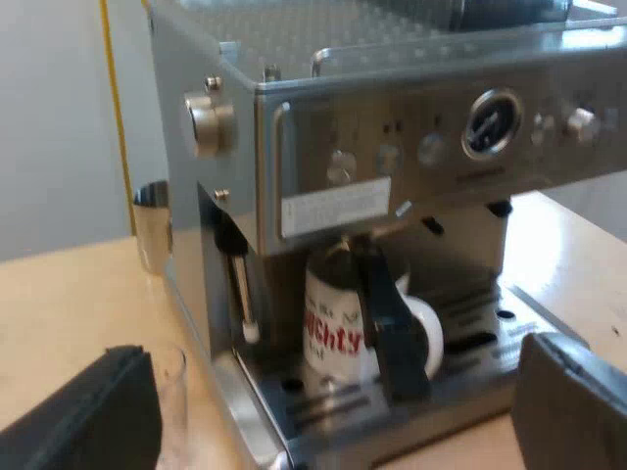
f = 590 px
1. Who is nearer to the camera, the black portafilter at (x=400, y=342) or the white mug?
Of the black portafilter at (x=400, y=342) and the white mug, the shallower in depth is the black portafilter.
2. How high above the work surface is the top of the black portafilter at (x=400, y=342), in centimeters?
The top of the black portafilter at (x=400, y=342) is 19.6 cm above the work surface.
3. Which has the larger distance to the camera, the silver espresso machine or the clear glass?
Of the silver espresso machine and the clear glass, the more distant from the viewpoint is the clear glass.
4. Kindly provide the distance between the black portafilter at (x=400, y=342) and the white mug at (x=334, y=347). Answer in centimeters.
As the crow flies, the black portafilter at (x=400, y=342) to the white mug at (x=334, y=347) is 14.5 cm.
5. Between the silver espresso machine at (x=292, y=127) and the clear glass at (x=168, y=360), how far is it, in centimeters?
Between the clear glass at (x=168, y=360) and the silver espresso machine at (x=292, y=127), the distance is 21.8 cm.
